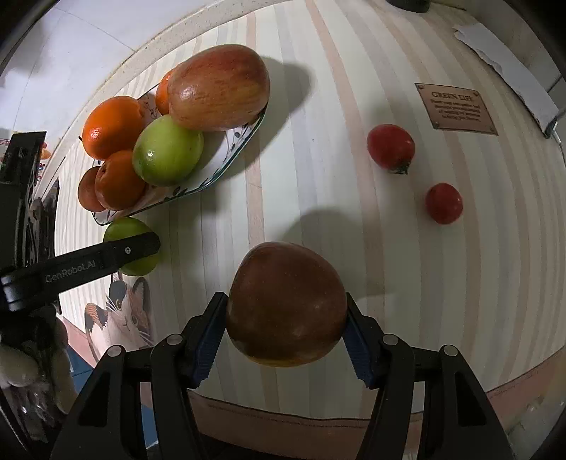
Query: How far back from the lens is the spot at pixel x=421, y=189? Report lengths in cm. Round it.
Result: Its depth is about 12 centimetres.
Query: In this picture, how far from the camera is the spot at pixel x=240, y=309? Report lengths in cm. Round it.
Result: Estimated at 8 centimetres.
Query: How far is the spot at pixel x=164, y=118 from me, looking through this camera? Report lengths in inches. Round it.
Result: I'd estimate 5 inches.
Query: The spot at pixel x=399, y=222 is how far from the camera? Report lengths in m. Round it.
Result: That's 0.13 metres.
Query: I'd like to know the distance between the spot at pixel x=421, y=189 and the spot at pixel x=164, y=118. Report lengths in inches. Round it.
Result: Straight line: 7 inches.
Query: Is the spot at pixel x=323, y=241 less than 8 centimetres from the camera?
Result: nope
